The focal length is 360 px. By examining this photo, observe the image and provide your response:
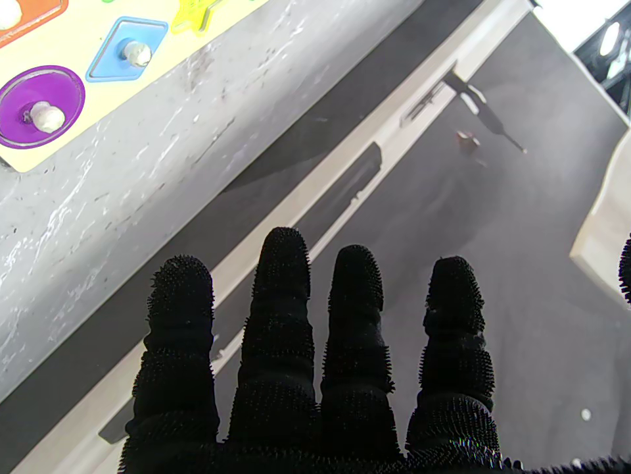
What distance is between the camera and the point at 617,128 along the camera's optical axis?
92.0cm

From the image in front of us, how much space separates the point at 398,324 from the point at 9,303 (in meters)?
0.49

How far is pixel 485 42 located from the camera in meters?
0.83

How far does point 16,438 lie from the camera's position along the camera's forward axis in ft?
1.35

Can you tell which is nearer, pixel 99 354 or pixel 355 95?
pixel 99 354

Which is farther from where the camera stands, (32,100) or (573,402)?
(573,402)

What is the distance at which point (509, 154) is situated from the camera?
30.16 inches

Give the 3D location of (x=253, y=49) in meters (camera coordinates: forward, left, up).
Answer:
(0.341, 0.056, 0.173)

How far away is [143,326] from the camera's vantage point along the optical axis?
0.48 metres

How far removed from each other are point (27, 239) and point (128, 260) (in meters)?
0.18

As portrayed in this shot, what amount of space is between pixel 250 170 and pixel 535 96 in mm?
738

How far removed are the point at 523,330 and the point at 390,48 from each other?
0.63 meters

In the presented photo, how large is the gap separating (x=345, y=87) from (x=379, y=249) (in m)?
0.31

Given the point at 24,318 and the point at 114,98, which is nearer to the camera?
the point at 114,98

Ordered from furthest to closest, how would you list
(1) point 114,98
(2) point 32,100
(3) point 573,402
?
(3) point 573,402 > (1) point 114,98 > (2) point 32,100

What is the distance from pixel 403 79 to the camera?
725mm

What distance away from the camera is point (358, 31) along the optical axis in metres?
0.57

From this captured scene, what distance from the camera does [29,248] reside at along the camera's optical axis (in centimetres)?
27.3

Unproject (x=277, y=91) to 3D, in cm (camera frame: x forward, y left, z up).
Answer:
(46.3, 4.7, 18.4)

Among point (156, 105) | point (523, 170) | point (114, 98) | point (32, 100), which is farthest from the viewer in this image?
point (523, 170)

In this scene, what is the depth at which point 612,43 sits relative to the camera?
3.05 metres

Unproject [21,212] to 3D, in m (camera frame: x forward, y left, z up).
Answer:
(0.242, 0.184, 0.015)

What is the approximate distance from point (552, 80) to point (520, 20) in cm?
18.2
